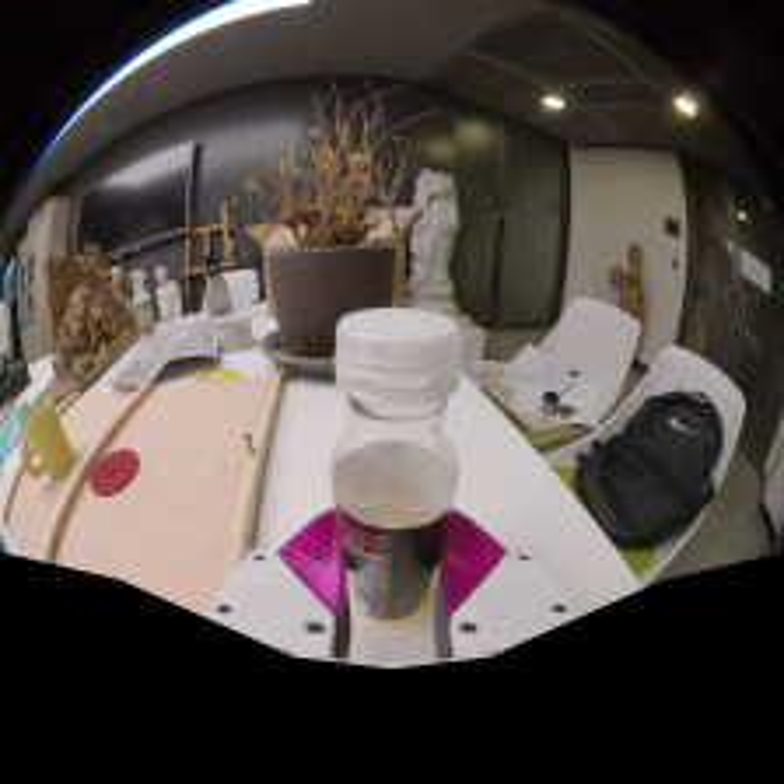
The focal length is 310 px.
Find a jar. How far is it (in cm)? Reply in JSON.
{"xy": [393, 467], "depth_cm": 9.3}
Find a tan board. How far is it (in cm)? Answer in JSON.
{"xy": [187, 519], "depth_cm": 21.6}
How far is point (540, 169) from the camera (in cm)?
258.4
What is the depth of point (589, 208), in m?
2.588
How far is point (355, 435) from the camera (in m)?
0.097
